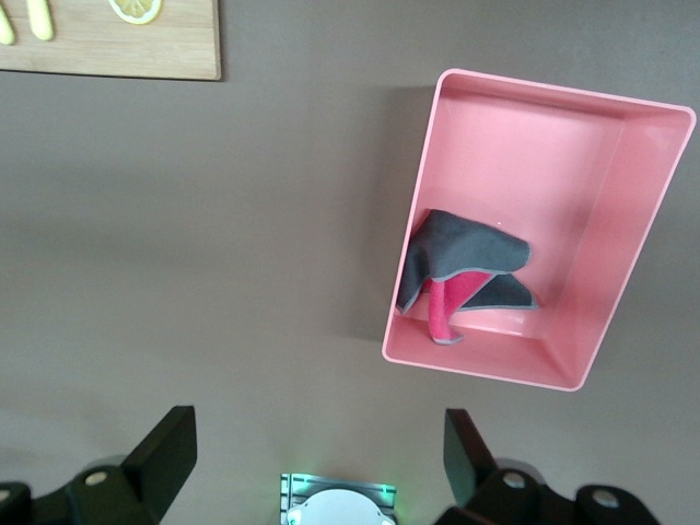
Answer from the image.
depth of point (269, 63)
A. 93.0 centimeters
B. 48.6 centimeters
B
How far is it from point (269, 63) over to point (502, 268)?
A. 37.4 centimeters
B. 4.7 centimeters
C. 18.8 centimeters
D. 9.4 centimeters
A
Estimate the camera's range to point (445, 166).
A. 106.7 centimeters
B. 51.5 centimeters
C. 24.9 centimeters
D. 220.9 centimeters
B
